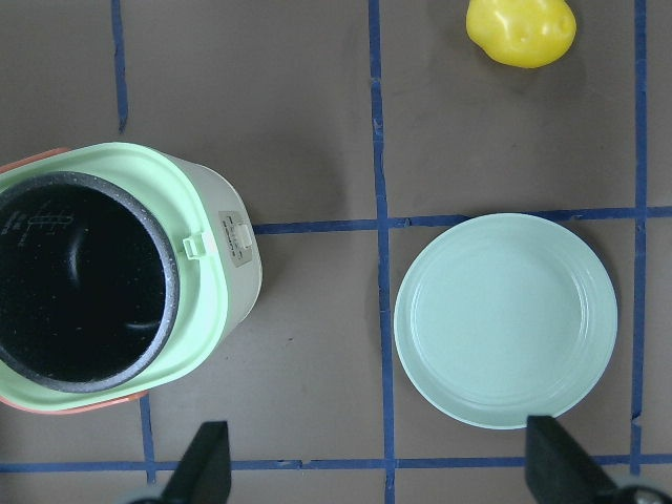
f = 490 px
point (500, 238) further than 90 centimeters from cam
Format: JSON
Answer: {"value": false}
What's the 3D distance point (500, 238) to point (180, 117)? Answer in centimeters. Format: JSON
Answer: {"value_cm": 32.6}
Taking depth into account, what's the distance between point (461, 193) and point (460, 231)? Answer in centimeters. Format: JSON
Answer: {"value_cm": 3.9}
Let me know how far beyond point (534, 435) point (513, 477) sits along the viewing direction. Answer in centimeters. Format: JSON
Answer: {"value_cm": 34.5}
